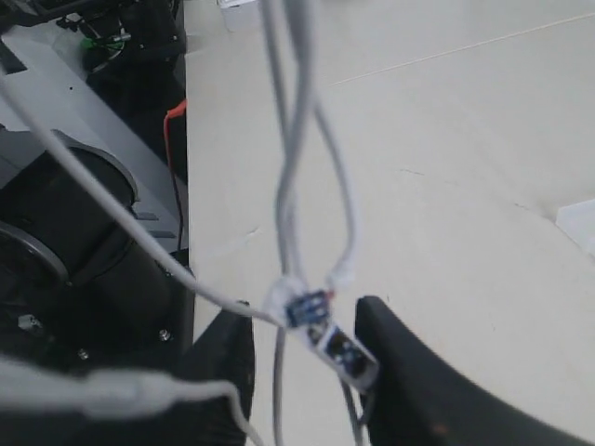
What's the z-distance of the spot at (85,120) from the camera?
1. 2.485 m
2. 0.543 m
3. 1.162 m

3. 1.162 m

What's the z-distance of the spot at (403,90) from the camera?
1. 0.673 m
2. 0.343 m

1. 0.673 m

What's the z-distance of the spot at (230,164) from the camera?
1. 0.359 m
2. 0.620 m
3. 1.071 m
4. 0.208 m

2. 0.620 m

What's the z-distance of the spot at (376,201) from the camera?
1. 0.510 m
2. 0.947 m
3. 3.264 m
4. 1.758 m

1. 0.510 m

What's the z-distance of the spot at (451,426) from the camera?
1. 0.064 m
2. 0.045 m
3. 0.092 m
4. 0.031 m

1. 0.064 m

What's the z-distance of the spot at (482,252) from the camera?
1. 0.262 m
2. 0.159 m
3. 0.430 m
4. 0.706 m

3. 0.430 m

